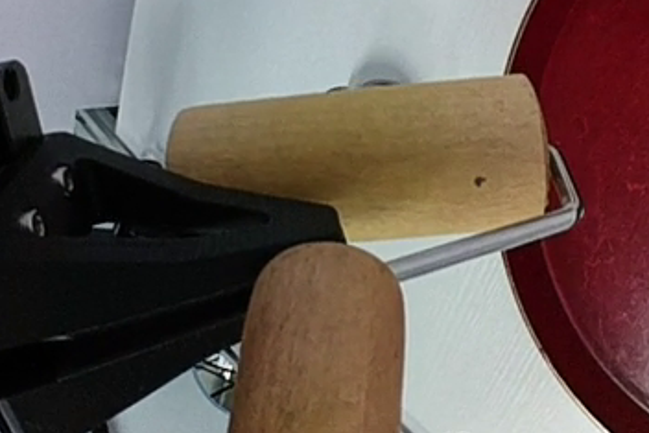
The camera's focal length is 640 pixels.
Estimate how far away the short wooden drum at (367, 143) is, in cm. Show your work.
Physical size: about 4.0 cm
Endpoints: (360, 87), (380, 242)
Size in the image = sqrt((380 - 360)^2 + (242 - 87)^2) = 156 px
Distance = focal length * physical size / size in the image = 640 * 4.0 / 156 = 16.4 cm
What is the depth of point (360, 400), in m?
0.09
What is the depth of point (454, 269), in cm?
37.1
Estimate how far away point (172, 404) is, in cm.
65.2
